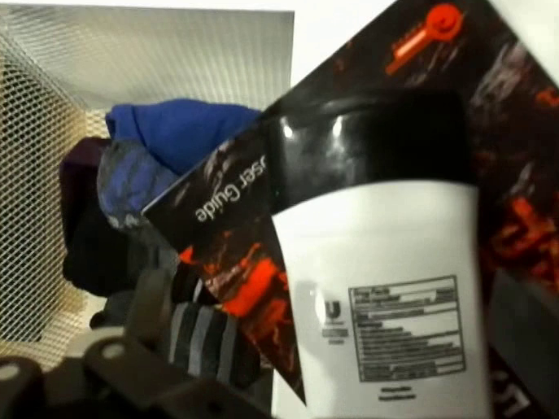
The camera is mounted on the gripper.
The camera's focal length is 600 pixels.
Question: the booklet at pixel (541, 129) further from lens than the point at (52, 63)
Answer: nope

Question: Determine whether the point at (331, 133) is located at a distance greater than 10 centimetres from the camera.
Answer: yep

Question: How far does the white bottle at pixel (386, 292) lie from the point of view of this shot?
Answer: approximately 19.8 centimetres

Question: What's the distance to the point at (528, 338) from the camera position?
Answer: approximately 14.7 centimetres

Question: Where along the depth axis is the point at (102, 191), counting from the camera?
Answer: approximately 33.7 centimetres

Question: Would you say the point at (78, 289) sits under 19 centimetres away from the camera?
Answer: nope

